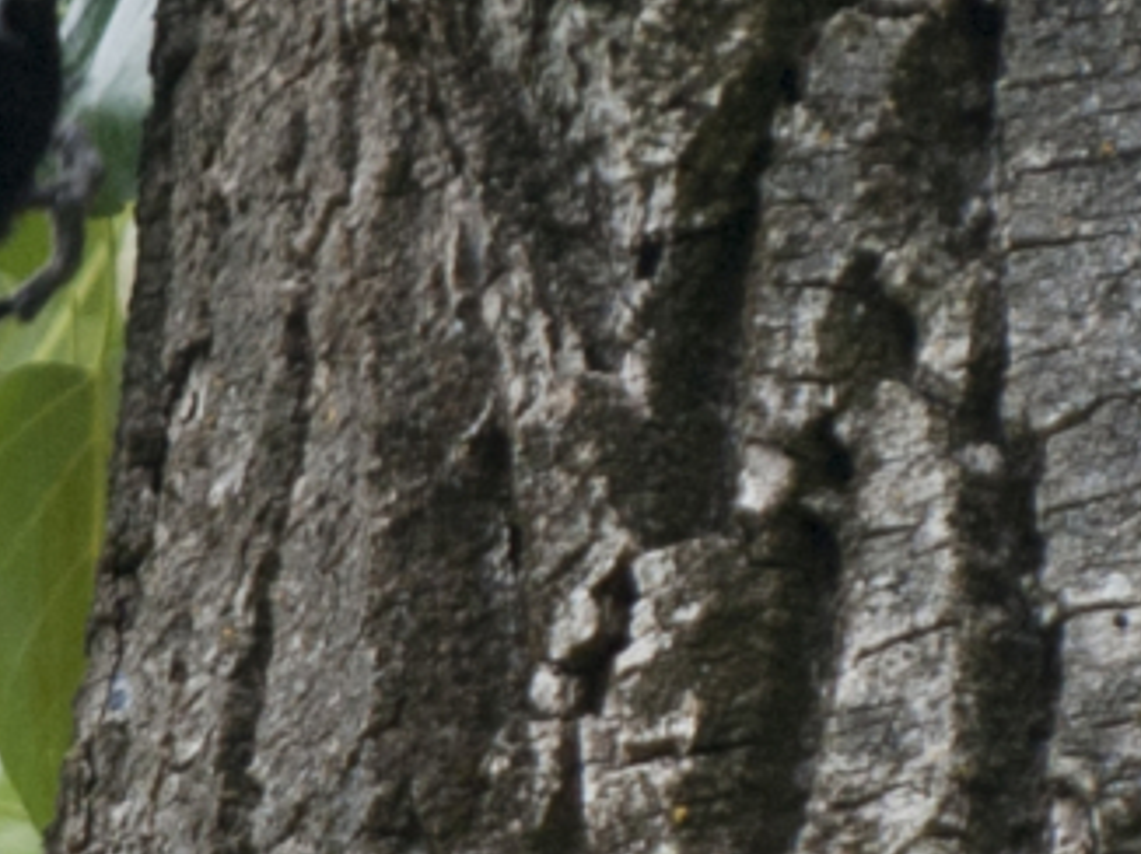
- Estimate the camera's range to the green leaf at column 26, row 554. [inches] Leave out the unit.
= 43.9
